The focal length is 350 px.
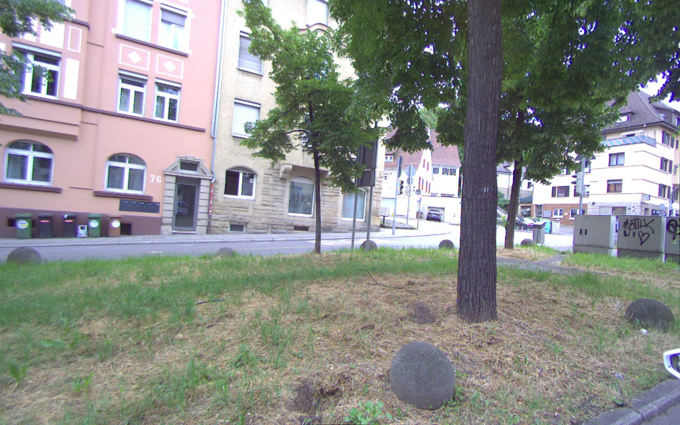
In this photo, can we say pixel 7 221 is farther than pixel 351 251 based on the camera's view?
Yes

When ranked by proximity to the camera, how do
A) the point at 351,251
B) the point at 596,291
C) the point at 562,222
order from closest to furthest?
the point at 596,291 < the point at 351,251 < the point at 562,222

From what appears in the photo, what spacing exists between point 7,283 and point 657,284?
10414mm

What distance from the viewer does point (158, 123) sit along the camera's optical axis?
1561cm

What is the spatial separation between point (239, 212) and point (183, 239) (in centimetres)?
387

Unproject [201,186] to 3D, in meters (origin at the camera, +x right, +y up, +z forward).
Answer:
(-6.68, 1.29, 16.52)

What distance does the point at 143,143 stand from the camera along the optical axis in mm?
15370

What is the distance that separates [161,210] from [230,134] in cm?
469

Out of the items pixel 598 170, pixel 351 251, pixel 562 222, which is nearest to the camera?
pixel 351 251

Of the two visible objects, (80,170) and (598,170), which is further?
(598,170)

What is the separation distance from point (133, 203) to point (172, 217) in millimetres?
1686

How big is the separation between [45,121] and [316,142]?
40.6 feet

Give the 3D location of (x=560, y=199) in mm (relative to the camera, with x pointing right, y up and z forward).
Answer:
(30680, 2130, 49091)

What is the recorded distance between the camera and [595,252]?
10.7 m

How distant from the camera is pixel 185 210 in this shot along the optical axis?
16.6 meters

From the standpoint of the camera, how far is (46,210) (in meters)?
13.7

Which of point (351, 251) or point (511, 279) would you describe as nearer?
point (511, 279)

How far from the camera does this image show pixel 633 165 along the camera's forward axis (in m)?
39.3

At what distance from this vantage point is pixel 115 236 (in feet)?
44.7

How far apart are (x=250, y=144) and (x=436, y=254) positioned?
16.9ft

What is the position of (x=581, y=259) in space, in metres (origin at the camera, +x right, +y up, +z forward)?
(6.70, -1.19, 9.80)

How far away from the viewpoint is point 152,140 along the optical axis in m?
15.5

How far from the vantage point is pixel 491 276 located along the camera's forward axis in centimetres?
604
